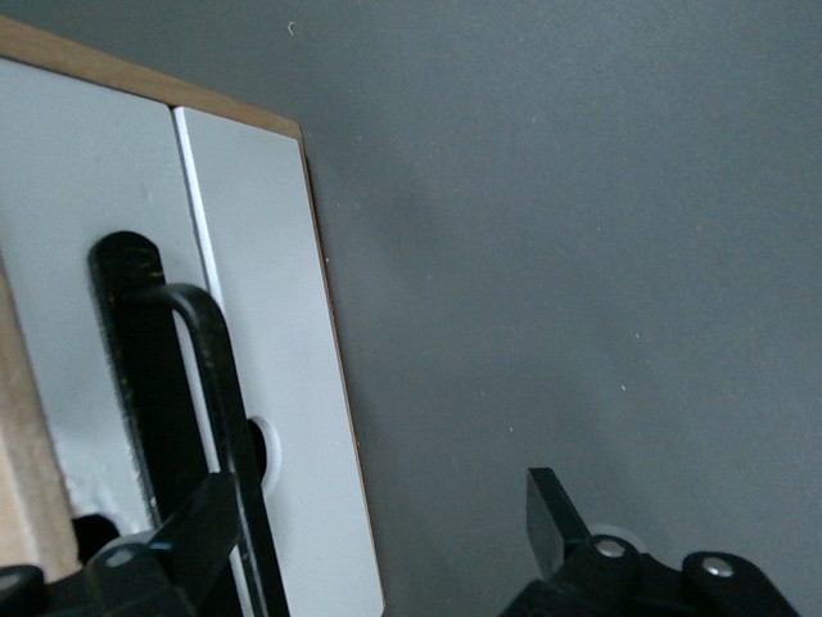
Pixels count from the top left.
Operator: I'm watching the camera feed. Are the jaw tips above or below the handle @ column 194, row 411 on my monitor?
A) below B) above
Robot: A) below
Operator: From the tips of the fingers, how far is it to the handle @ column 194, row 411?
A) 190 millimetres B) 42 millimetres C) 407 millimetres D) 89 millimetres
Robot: D) 89 millimetres
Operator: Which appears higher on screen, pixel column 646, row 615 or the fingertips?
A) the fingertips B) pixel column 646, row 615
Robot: A) the fingertips
